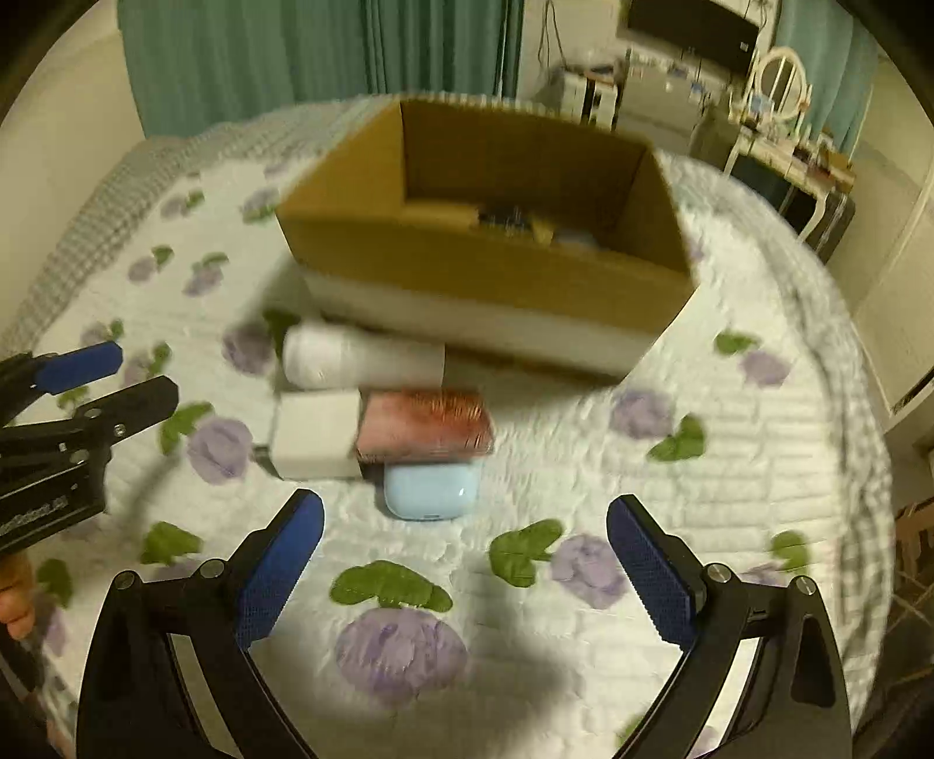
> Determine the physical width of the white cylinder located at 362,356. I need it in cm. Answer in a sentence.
To fit around the white cylinder located at 362,356, the fingers should spread 3.6 centimetres.
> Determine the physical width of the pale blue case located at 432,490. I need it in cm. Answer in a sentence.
To fit around the pale blue case located at 432,490, the fingers should spread 3.0 centimetres.
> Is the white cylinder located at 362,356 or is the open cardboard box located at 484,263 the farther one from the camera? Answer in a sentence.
In this photo, of the white cylinder located at 362,356 and the open cardboard box located at 484,263, the more distant one is the white cylinder.
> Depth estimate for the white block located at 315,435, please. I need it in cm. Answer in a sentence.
The camera is separated from the white block located at 315,435 by 18.6 centimetres.
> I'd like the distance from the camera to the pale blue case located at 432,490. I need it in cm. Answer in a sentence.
Seen from the camera, the pale blue case located at 432,490 lies at a depth of 17.9 centimetres.
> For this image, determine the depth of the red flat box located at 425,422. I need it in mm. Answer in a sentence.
The red flat box located at 425,422 sits 190 millimetres from the camera.
